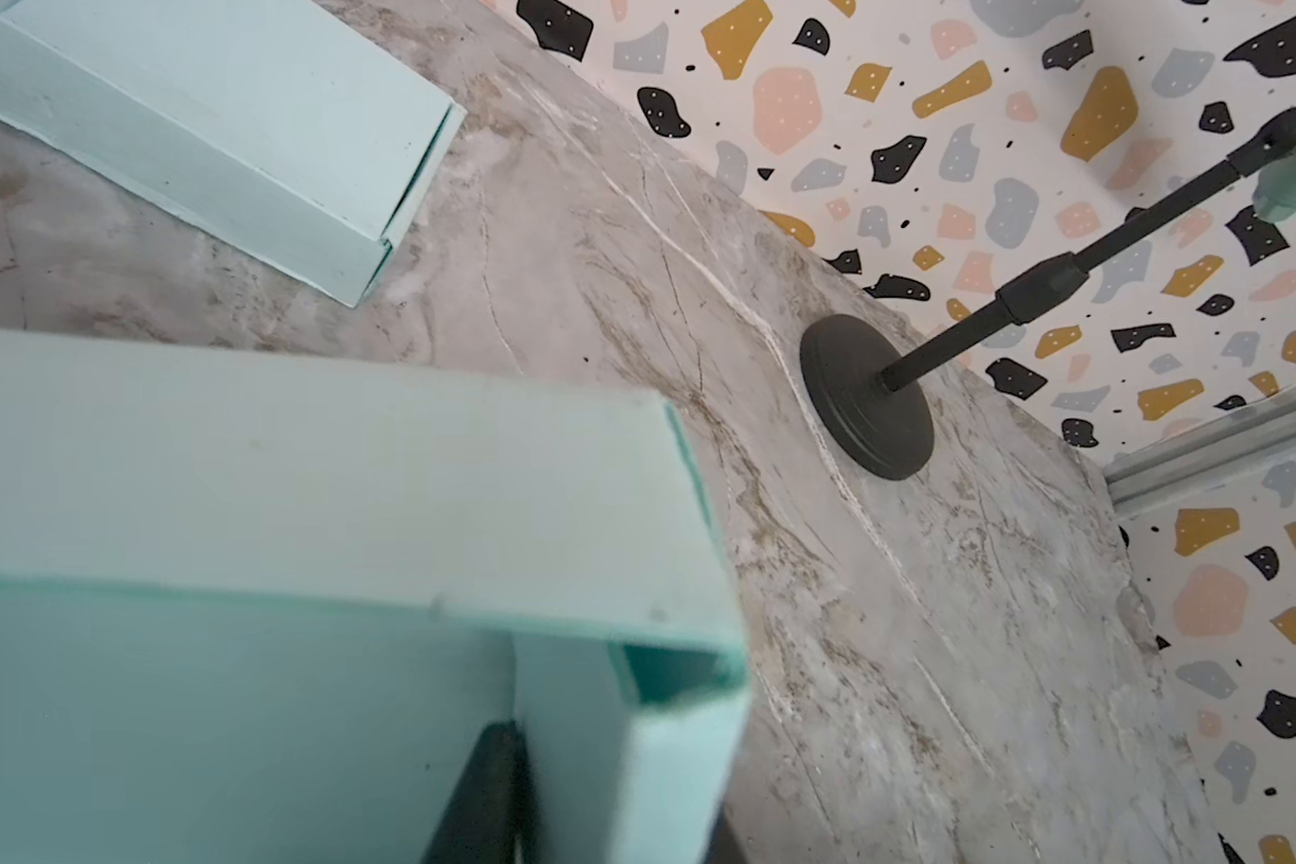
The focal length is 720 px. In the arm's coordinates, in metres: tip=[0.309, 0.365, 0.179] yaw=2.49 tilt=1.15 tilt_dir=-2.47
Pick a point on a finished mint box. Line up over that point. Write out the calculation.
Finished mint box: pixel (158, 57)
Spot straight below the gripper: (305, 841)
Error right in the image ≈ -0.110 m
Error up in the image ≈ 0.225 m
Image right, in the arm's axes = (cos(yaw), sin(yaw)) = (cos(2.49), sin(2.49)) = (-0.795, 0.606)
Image up, in the arm's axes = (-sin(yaw), cos(yaw)) = (-0.606, -0.795)
Move = error right × image right + error up × image up = -0.110 × (-0.795, 0.606) + 0.225 × (-0.606, -0.795) = (-0.049, -0.246) m
Target = tip + move = (0.309, 0.365) + (-0.049, -0.246) = (0.260, 0.119) m
Length of the move = √((-0.049)² + (-0.246)²) = 0.251 m
Lined up before the move (within 0.02 m)? 0.251 ≥ 0.02, so no
